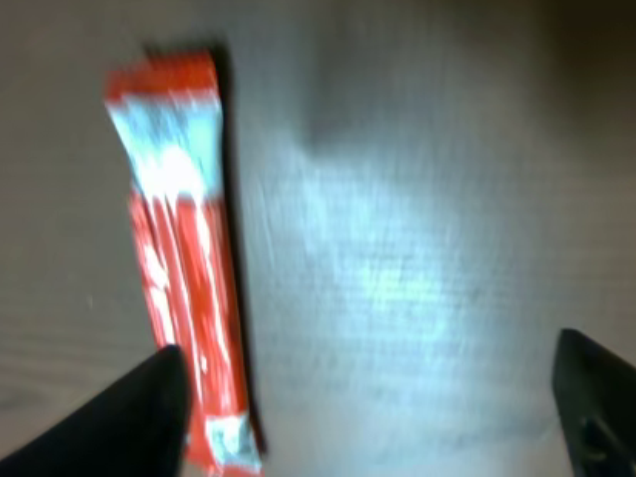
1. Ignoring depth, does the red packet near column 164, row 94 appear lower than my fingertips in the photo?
no
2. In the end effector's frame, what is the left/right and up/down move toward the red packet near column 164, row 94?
51 mm to the left, then 42 mm up
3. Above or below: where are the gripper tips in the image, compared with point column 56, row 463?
above
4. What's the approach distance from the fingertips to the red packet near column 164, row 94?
approximately 57 mm
